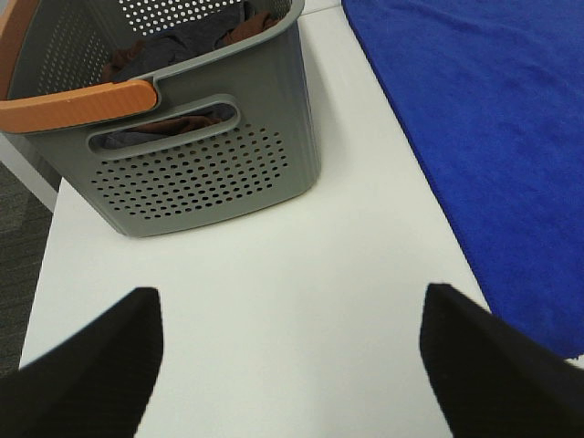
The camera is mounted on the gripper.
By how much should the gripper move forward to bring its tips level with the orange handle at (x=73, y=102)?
21.8 cm.
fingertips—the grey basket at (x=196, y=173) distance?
29.8 cm.
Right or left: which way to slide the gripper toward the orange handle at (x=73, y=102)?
Left.
